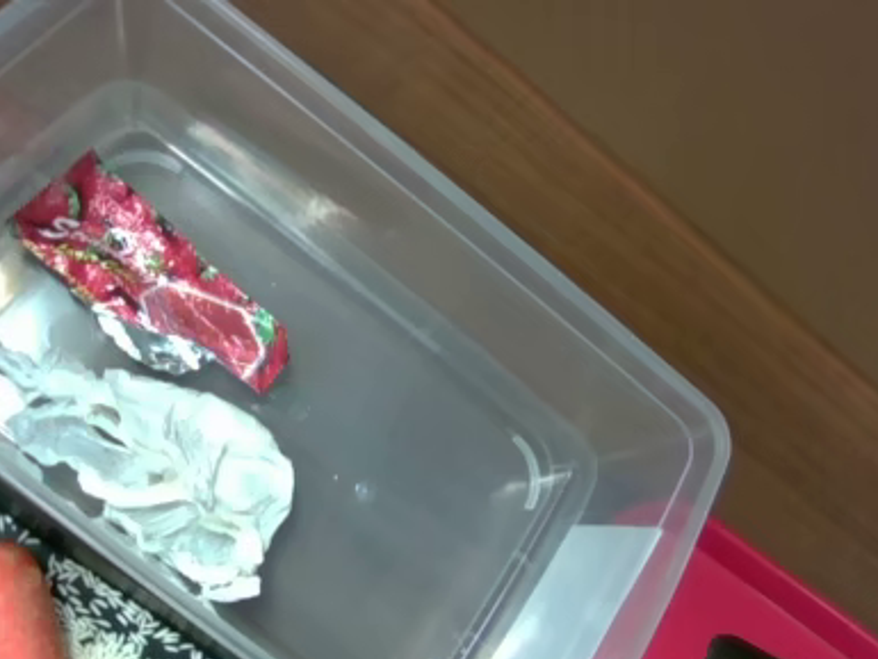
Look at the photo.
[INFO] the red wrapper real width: 5cm.
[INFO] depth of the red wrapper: 34cm.
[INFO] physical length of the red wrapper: 14cm.
